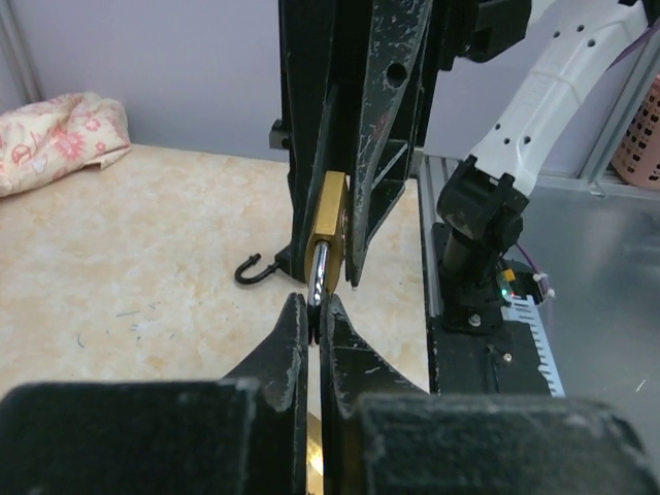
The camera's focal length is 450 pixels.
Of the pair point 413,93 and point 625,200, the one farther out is point 625,200.
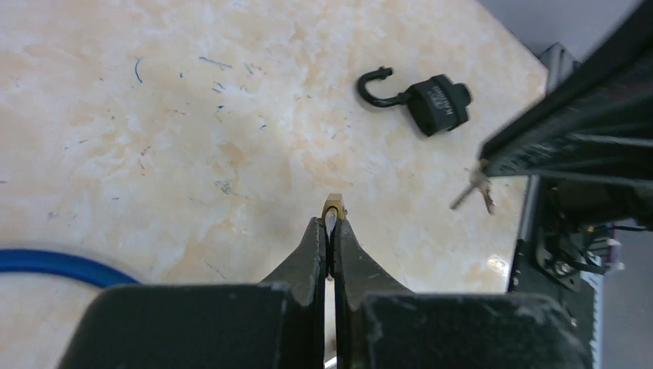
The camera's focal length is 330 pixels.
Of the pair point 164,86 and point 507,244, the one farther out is point 507,244.
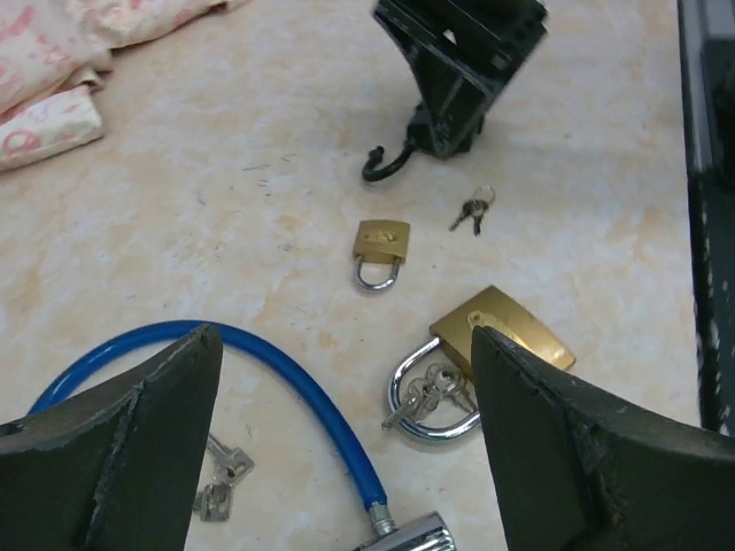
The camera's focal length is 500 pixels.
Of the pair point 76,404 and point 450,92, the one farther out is point 450,92.
